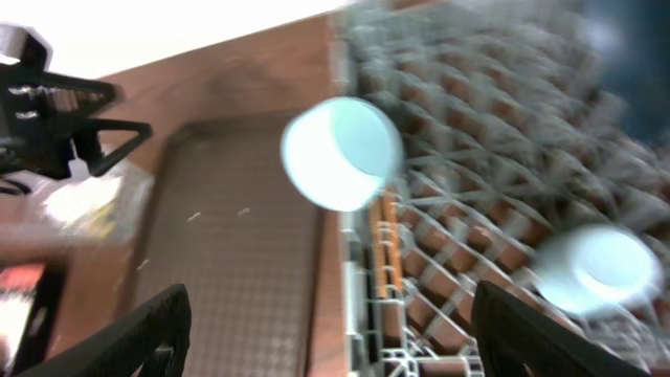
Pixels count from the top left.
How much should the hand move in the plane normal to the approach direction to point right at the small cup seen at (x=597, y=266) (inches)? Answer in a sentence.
It's 8.0 inches right and 3.6 inches down in the gripper's frame.

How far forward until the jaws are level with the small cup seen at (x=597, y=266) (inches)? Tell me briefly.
5.5 inches forward.

